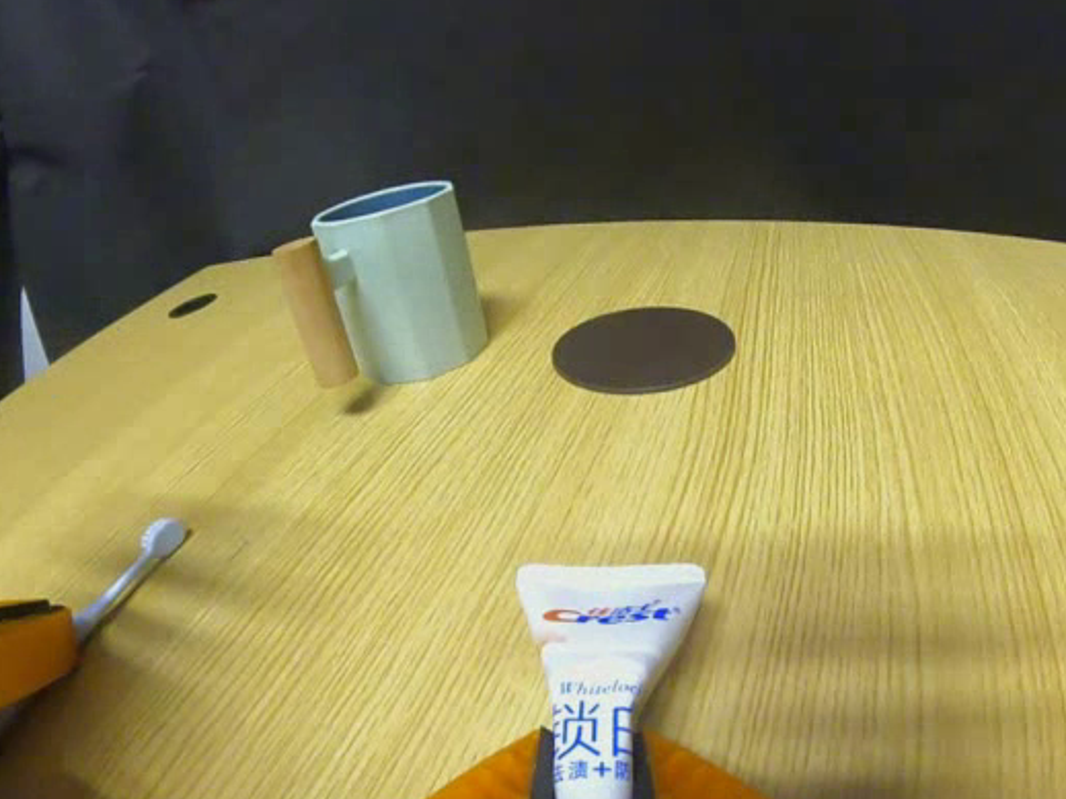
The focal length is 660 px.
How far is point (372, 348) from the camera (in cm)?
31.6
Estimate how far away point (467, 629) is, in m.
0.190
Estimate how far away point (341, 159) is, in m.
0.529
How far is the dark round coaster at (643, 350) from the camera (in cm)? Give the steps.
Physical span ≈ 9.1 cm
Edge pixels: (551, 361), (735, 340)
Span in the image = √((735 − 551)² + (361 − 340)²) = 185 px
Distance = focal length × physical span ÷ span in the image = 660 × 9.1 ÷ 185 = 32.5 cm
